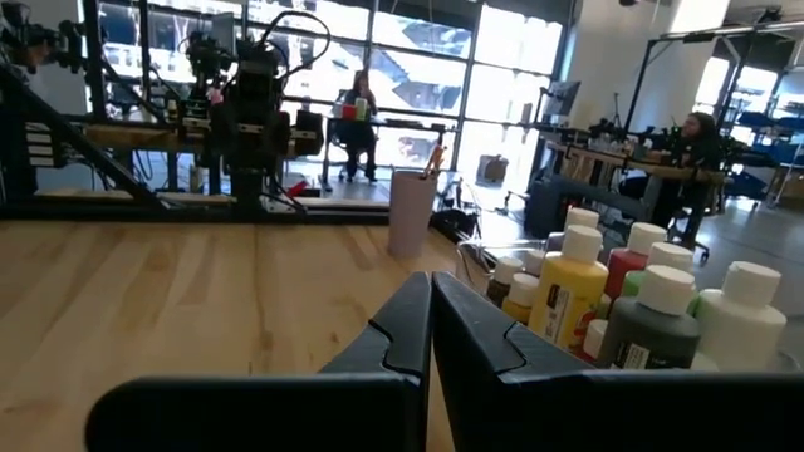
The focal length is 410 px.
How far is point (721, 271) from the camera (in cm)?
309.5
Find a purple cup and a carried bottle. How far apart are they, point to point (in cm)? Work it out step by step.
Purple cup: pixel (411, 188), depth ≈ 63.2 cm
Carried bottle: pixel (573, 271), depth ≈ 31.0 cm
Gap in the image plane ≈ 14.5 cm
Depth gap = 63.2 - 31.0 = 32.2 cm
Total distance = sqrt(gap in the image plane^2 + depth gap^2) = sqrt(14.5^2 + 32.2^2) = 35.3 cm
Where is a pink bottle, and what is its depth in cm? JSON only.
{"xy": [626, 258], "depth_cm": 35.4}
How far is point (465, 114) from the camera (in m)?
4.929
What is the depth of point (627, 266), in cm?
35.0
